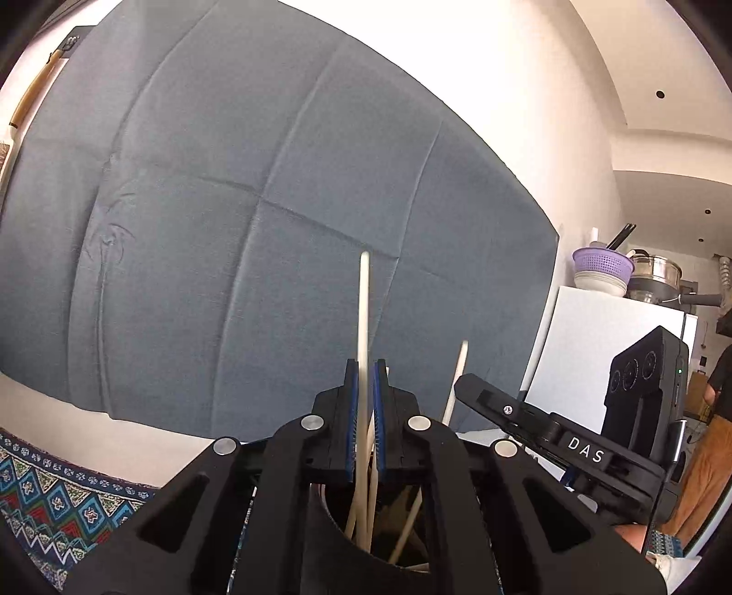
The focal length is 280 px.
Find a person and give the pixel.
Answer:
[719, 410]

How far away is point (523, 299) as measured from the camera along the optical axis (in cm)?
62.9

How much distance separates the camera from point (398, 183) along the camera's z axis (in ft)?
1.25

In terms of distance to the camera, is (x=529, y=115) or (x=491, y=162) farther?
(x=529, y=115)

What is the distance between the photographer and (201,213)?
0.26 m

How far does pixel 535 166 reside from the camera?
587mm

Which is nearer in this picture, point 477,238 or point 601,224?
point 477,238

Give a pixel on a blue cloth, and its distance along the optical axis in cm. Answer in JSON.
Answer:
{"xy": [275, 183], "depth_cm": 29.2}

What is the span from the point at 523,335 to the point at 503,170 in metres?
0.43

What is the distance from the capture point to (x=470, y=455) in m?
0.07

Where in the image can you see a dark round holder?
[335,530]

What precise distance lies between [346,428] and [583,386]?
86.2 centimetres

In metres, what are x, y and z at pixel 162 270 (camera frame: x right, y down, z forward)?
(-0.215, -0.029, 0.244)

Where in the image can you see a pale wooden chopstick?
(364, 311)

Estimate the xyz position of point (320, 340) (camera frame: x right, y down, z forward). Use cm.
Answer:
(-5.6, 5.5, 35.7)

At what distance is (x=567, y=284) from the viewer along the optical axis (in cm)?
80.3

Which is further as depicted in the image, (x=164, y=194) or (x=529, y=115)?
(x=529, y=115)

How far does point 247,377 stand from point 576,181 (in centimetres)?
117.0

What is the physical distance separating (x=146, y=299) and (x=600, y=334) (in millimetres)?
999

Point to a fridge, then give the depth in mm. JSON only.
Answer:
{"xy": [604, 330], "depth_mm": 596}

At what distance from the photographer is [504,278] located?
56.2 centimetres

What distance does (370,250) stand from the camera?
1.224ft

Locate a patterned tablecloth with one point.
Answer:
[55, 494]
